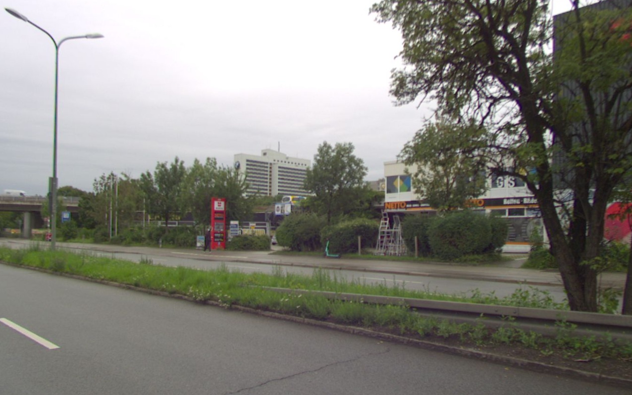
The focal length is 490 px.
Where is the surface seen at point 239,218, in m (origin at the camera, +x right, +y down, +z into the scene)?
(-7.03, 1.85, 45.27)

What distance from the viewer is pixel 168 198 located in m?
49.9

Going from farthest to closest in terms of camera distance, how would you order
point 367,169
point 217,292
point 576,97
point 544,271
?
point 367,169, point 544,271, point 217,292, point 576,97

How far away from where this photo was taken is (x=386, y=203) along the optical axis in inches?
2012

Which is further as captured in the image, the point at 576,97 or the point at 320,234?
the point at 320,234

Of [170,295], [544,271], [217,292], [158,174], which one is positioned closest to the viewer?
[217,292]

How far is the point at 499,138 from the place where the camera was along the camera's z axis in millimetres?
6385

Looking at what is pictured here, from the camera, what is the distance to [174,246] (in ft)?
157

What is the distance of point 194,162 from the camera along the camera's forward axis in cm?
4672

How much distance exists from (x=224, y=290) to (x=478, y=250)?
1849 cm

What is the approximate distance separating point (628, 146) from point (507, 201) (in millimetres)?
35659

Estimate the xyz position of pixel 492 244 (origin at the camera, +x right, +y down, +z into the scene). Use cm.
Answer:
(937, 247, 2673)

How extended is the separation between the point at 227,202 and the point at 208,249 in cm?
438

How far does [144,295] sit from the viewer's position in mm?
10747

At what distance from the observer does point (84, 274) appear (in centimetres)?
1413

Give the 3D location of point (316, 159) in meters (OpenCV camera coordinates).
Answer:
(-0.01, -2.51, 33.87)

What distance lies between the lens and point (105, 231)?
59477mm

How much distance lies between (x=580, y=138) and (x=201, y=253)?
115 feet

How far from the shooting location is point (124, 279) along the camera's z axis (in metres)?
12.3

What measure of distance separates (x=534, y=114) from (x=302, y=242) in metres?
28.7

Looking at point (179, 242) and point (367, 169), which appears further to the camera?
point (179, 242)

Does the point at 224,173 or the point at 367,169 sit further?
the point at 224,173

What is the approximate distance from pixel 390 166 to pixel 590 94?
40.2 m
